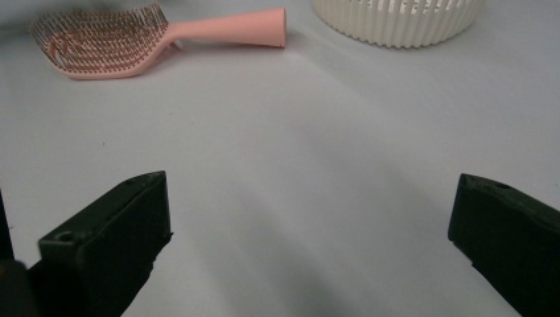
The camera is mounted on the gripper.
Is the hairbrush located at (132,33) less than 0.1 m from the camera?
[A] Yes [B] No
B
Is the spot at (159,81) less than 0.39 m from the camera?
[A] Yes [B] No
A
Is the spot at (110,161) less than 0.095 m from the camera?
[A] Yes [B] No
B
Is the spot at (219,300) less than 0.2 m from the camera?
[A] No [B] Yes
B
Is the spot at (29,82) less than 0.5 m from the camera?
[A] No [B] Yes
B
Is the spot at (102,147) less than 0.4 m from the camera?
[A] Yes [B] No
A
